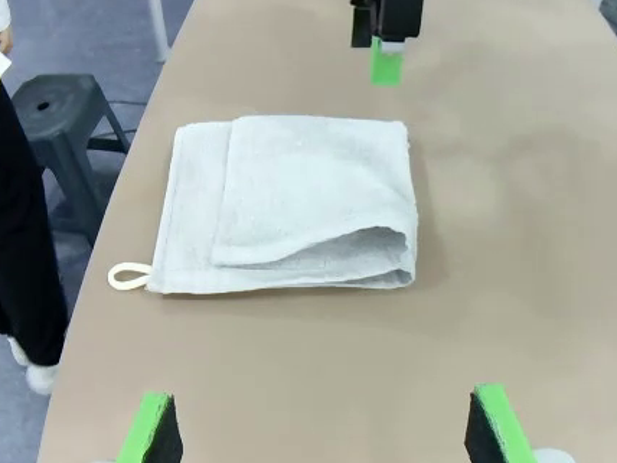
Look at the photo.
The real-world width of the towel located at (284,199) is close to 21 centimetres.
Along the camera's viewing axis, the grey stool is 118 centimetres out.
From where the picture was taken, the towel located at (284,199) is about 43 centimetres away.
